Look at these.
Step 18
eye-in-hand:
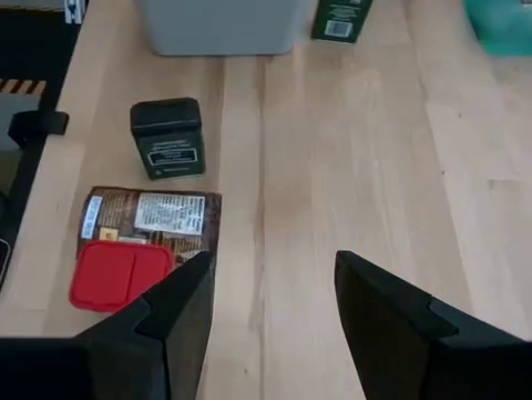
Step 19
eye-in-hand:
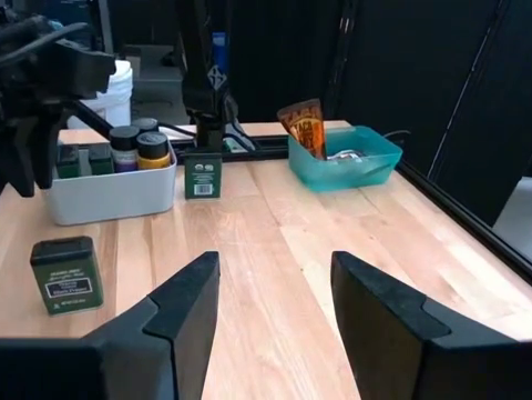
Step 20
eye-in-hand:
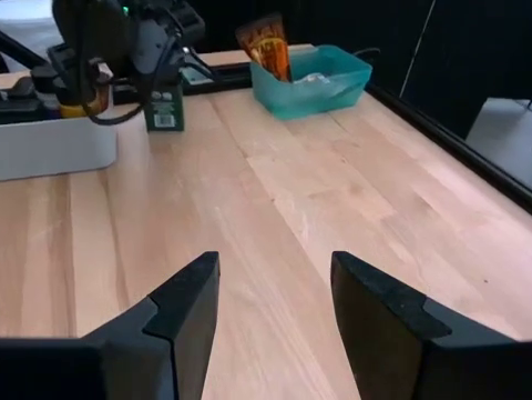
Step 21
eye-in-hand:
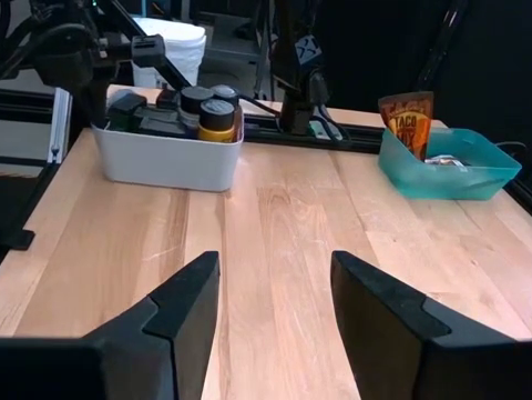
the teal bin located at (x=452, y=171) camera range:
21.8 inches
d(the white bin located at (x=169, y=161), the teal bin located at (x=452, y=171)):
16.3 inches
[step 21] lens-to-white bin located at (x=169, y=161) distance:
17.4 inches
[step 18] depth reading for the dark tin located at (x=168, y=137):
11.7 inches
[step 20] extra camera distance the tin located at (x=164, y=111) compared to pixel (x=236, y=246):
4.7 inches
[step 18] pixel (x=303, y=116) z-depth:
15.9 inches
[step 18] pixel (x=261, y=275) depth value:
12.8 inches
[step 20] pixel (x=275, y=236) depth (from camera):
15.9 inches
